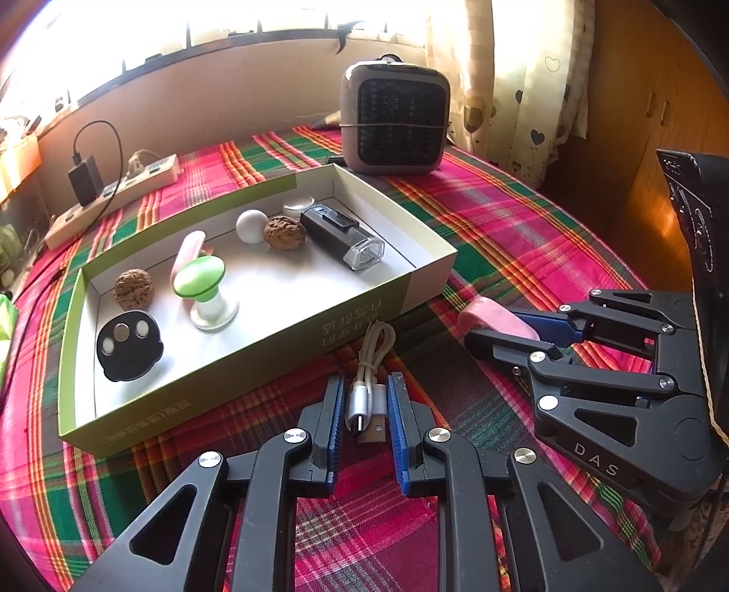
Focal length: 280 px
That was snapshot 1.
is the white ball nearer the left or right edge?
left
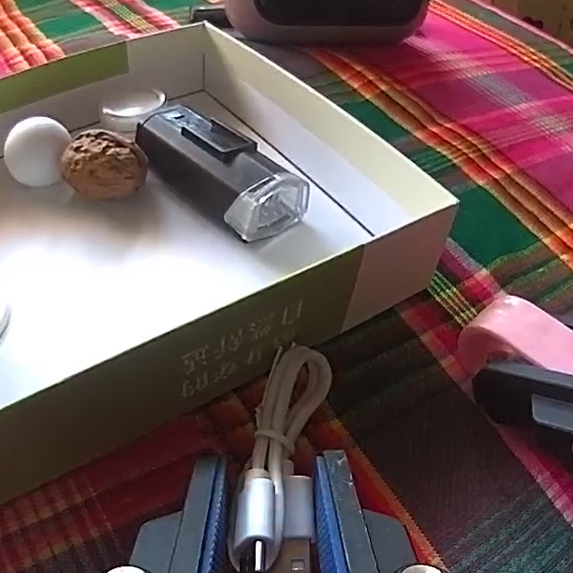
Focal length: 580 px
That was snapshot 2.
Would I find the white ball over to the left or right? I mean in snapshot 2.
left
